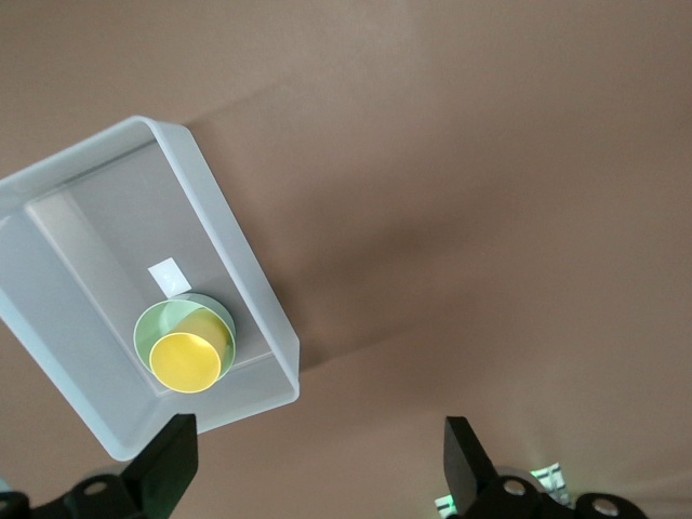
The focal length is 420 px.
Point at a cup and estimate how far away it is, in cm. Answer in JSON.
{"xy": [186, 361], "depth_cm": 44.4}
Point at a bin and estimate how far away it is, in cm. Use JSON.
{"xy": [234, 254], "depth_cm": 43.2}
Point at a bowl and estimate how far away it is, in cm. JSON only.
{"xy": [159, 321], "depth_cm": 51.5}
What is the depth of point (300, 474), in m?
0.628
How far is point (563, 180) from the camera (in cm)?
47.7
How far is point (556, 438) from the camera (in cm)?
60.7
